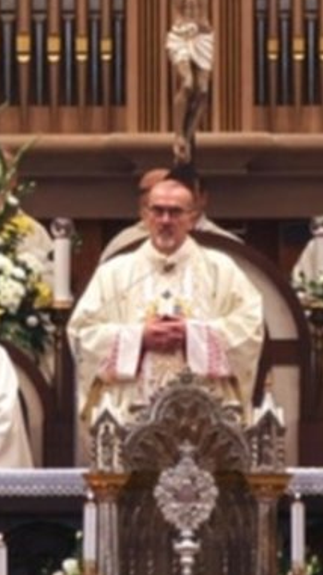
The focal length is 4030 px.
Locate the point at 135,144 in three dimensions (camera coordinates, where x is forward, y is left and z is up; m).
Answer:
(20.54, 0.13, 0.73)

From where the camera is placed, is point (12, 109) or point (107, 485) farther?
point (12, 109)

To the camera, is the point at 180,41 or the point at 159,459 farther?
the point at 180,41

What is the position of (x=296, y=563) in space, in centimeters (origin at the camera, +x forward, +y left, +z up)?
(1380, -46, -94)

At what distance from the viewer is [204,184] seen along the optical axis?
20680 millimetres

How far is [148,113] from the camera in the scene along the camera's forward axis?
20781 millimetres

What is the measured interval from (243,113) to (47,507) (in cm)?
649

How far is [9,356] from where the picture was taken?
1628 cm

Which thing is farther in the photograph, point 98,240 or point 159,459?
point 98,240

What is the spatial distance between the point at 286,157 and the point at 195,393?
6798 millimetres

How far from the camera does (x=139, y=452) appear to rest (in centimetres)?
1412

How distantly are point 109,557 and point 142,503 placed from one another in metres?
0.22

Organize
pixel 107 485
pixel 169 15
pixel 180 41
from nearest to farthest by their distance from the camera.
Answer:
1. pixel 107 485
2. pixel 180 41
3. pixel 169 15

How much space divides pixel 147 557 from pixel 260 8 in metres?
7.29

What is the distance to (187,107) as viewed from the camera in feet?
57.1

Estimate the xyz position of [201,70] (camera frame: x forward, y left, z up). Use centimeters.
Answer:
(1762, -17, 95)

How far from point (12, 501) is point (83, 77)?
6589mm

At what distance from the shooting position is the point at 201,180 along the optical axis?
67.7 ft

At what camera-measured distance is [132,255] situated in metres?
16.4

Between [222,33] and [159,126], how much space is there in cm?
64

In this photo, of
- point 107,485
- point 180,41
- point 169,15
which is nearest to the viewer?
point 107,485

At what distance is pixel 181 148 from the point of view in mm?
17178

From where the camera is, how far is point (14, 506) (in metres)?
14.6
